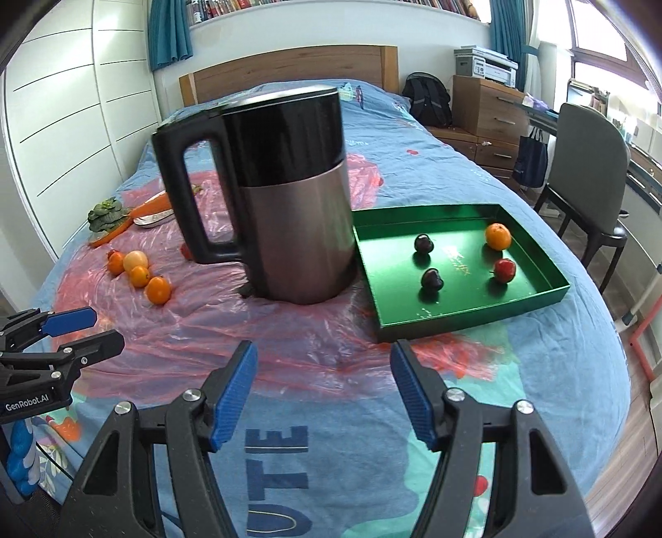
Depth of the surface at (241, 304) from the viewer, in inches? About 12.0 inches.
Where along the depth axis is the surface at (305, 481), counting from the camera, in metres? About 0.166 metres.
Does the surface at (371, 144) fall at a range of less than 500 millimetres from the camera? No.
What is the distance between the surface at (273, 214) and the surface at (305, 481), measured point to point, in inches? About 9.6 inches.
